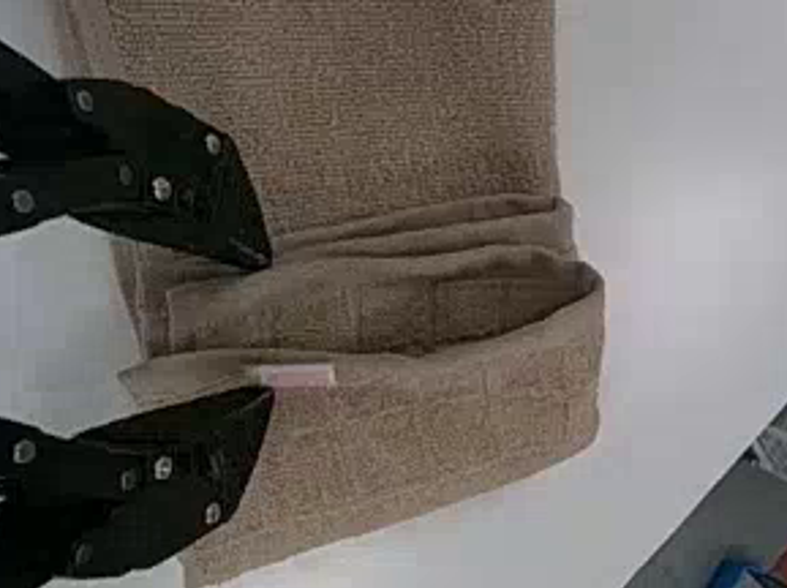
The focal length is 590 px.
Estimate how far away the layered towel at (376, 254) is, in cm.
22.8
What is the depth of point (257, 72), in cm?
21.0
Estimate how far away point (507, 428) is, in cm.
25.3
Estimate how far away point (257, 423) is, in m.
0.180
